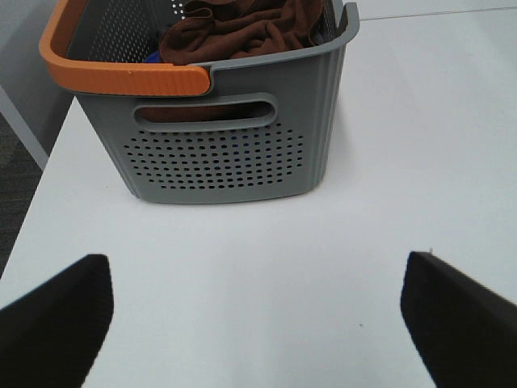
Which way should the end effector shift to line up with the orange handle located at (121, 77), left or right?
left

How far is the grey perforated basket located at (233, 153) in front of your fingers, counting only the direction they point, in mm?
261 mm

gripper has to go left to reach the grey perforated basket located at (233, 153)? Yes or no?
yes

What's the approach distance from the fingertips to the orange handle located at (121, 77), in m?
0.21 m

